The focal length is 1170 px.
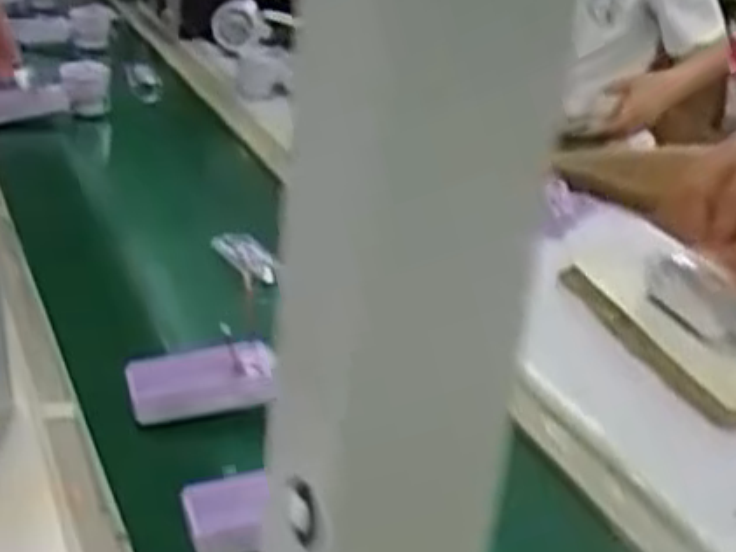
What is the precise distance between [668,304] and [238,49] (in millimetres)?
941

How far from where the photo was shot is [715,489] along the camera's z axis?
30.51 inches

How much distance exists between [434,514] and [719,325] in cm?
65.2

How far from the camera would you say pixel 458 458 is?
0.329 metres

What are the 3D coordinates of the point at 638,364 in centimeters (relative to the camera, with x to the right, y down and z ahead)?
(21.9, 7.3, 96.4)

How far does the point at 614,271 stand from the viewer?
1041 millimetres

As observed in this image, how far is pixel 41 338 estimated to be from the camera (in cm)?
96.5

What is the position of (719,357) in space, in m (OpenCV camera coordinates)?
(0.274, 0.064, 0.931)

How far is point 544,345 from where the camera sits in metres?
1.047

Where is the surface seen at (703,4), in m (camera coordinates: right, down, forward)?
(0.516, -0.417, 1.876)

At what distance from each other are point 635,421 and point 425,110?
2.387 feet

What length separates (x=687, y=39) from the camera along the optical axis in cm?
191.5

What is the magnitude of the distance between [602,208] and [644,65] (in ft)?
2.415

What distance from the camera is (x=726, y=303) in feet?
3.139

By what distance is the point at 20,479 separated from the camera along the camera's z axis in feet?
2.301

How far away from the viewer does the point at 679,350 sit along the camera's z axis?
3.120 feet

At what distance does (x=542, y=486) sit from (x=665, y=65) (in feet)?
4.504
